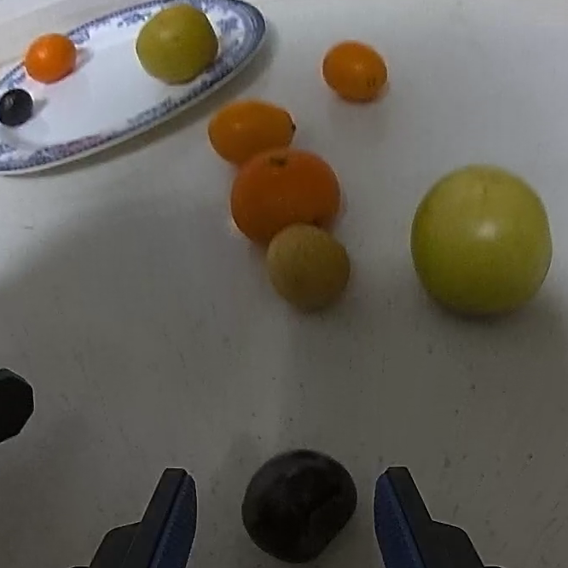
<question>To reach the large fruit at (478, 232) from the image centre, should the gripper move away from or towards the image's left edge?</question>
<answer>away from</answer>
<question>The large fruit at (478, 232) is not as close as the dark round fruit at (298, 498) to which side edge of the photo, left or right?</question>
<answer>left</answer>
